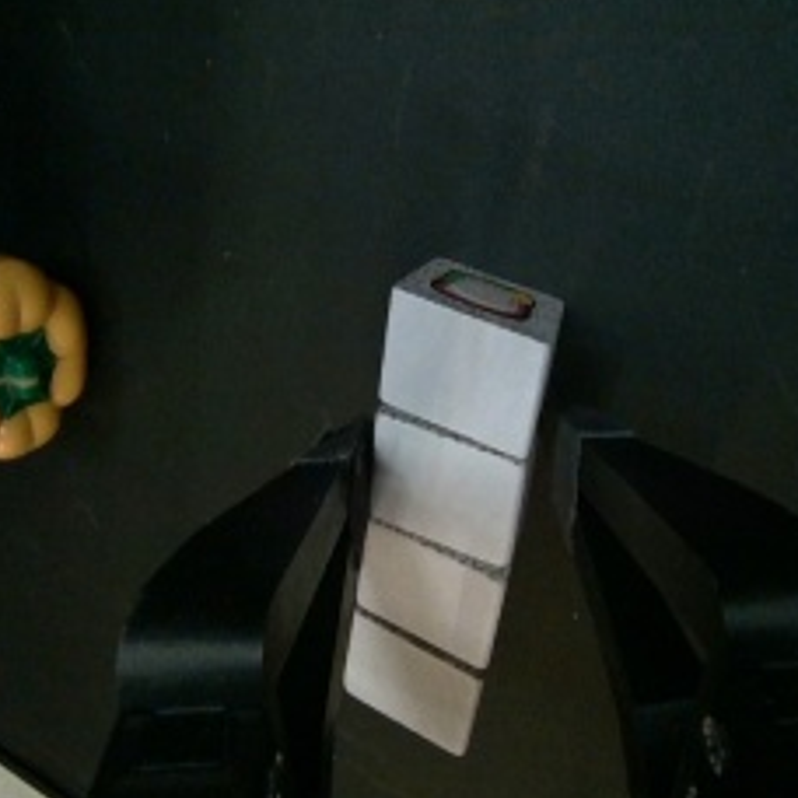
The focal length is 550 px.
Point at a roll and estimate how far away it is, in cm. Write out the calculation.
Location: (456, 547)
Edge pixels: (374, 492), (518, 519)
Apparent size = √((518 - 374)² + (519 - 492)²) = 147 px
Real size ≈ 3.4 cm
Distance = focal length × real size / apparent size = 550 × 3.4 / 147 = 12.7 cm
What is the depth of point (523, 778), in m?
0.18
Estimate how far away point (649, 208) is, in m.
0.13
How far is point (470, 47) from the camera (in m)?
0.14
